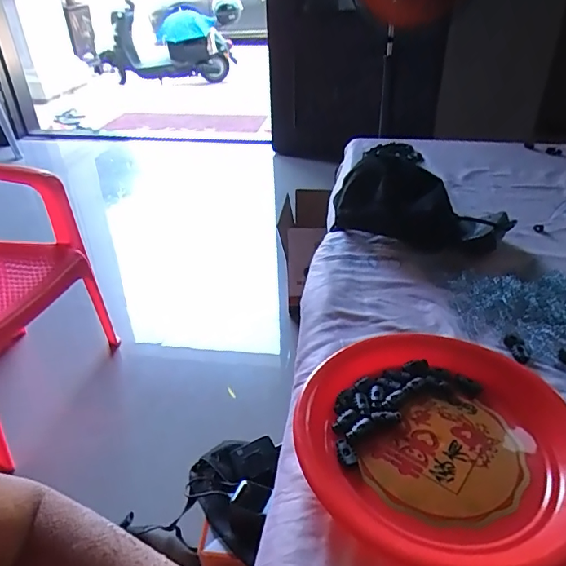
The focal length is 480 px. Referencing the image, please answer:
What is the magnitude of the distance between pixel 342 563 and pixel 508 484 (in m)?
0.160

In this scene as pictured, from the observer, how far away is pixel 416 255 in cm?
73.0

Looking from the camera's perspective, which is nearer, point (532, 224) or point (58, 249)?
point (532, 224)

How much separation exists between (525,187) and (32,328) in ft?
4.139

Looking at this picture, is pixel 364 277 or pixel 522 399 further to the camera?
pixel 364 277

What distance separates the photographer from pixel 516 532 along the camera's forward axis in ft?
1.254

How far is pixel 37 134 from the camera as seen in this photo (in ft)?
8.430

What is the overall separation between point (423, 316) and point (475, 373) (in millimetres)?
114

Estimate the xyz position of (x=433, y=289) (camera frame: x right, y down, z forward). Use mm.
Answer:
(201, 9, 645)

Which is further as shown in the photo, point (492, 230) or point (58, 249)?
point (58, 249)

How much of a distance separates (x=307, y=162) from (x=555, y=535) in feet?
7.627

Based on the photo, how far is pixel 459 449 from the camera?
442mm

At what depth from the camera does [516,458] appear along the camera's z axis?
43.2cm

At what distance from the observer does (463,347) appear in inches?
20.97

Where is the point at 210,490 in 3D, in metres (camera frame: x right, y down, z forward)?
(-0.121, 0.344, 0.802)

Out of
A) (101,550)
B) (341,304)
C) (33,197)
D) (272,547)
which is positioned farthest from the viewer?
(33,197)

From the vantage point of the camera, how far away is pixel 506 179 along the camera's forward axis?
927mm

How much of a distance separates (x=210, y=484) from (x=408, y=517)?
19.66 inches

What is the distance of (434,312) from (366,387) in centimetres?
16.6

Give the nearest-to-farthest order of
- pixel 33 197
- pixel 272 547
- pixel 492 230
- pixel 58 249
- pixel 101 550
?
pixel 101 550 < pixel 272 547 < pixel 492 230 < pixel 58 249 < pixel 33 197

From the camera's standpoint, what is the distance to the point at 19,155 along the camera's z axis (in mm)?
2398

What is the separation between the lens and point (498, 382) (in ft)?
1.639

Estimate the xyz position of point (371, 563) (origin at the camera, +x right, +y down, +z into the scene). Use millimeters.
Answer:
(67, 211, 365)
